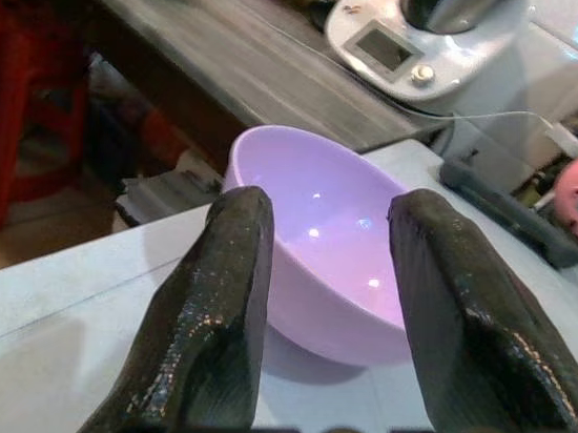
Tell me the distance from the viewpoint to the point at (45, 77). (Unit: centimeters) Close to 88.5 centimeters.
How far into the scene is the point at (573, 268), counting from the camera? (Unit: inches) I'd say 22.2 inches.
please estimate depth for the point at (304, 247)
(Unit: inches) I'd say 10.3 inches.
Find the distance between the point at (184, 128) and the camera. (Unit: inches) About 19.1 inches from the camera.
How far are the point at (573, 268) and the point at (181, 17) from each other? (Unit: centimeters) Close to 61.0 centimeters.
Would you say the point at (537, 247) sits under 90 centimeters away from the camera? yep
